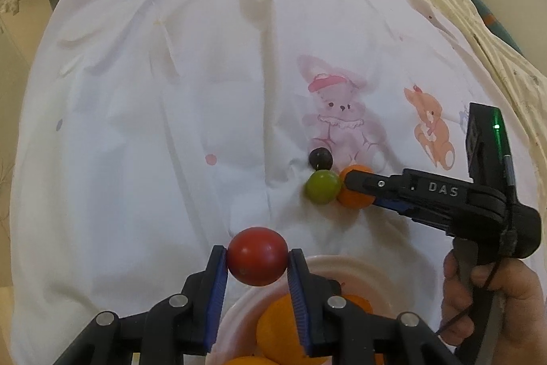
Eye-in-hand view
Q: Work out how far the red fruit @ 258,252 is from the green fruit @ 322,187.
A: 0.121 m
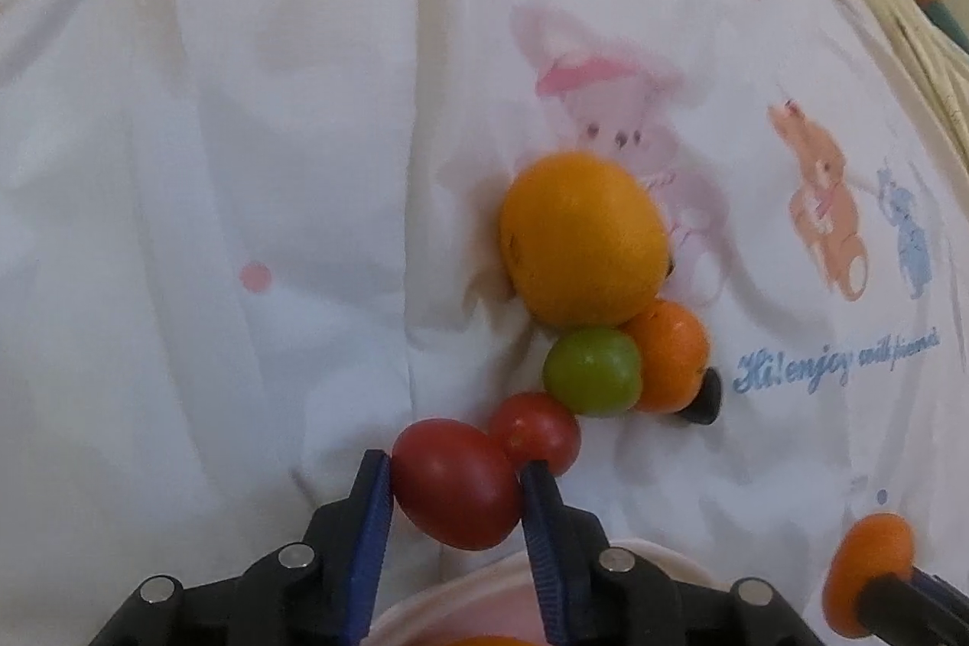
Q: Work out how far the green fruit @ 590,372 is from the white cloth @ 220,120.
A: 0.145 m
